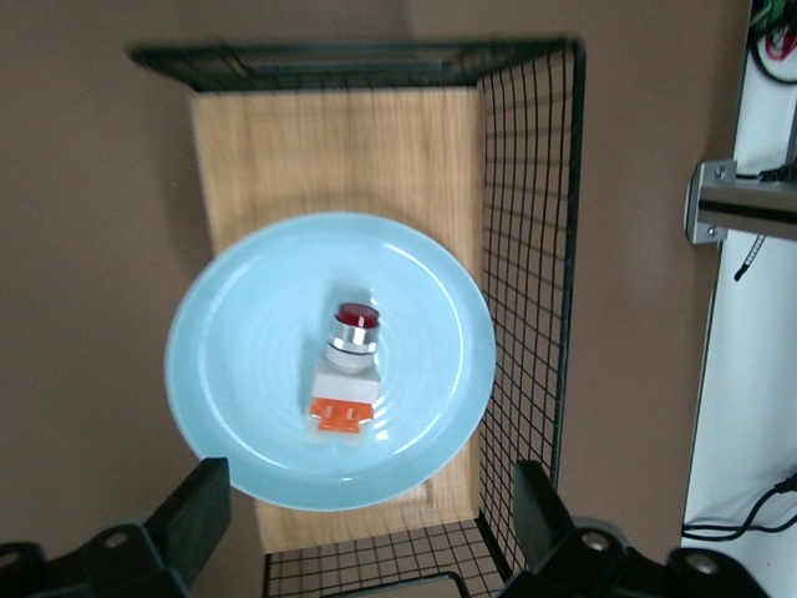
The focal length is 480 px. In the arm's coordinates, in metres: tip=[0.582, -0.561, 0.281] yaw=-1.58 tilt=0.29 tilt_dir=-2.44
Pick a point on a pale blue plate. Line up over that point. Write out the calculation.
Pale blue plate: pixel (247, 336)
Where the gripper would land: (345, 365)
Offset right in the picture ≈ -0.053 m
Offset up in the picture ≈ 0.011 m
Picture right, in the arm's axes = (cos(yaw), sin(yaw)) = (cos(-1.58), sin(-1.58)) = (-0.009, -1.000)
Picture up, in the arm's axes = (-sin(yaw), cos(yaw)) = (1.000, -0.009)
Move = offset right · picture right + offset up · picture up = -0.053 · (-0.009, -1.000) + 0.011 · (1.000, -0.009) = (0.011, 0.053) m
Goal = tip + move = (0.582, -0.561) + (0.011, 0.053) = (0.593, -0.508) m
Length of the move = √(0.011² + 0.053²) = 0.054 m
Lined up before the move (within 0.02 m)? 0.054 ≥ 0.02, so no
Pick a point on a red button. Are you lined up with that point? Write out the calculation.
Red button: pixel (355, 314)
Where the gripper would land: (345, 365)
Offset right in the picture ≈ 0.007 m
Offset up in the picture ≈ 0.026 m
Picture right, in the arm's axes = (cos(yaw), sin(yaw)) = (cos(-1.58), sin(-1.58)) = (-0.009, -1.000)
Picture up, in the arm's axes = (-sin(yaw), cos(yaw)) = (1.000, -0.009)
Move = offset right · picture right + offset up · picture up = 0.007 · (-0.009, -1.000) + 0.026 · (1.000, -0.009) = (0.026, -0.007) m
Goal = tip + move = (0.582, -0.561) + (0.026, -0.007) = (0.608, -0.568) m
Length of the move = √(0.026² + (-0.007)²) = 0.027 m
Lined up (within 0.02 m)? 0.027 ≥ 0.02, so no
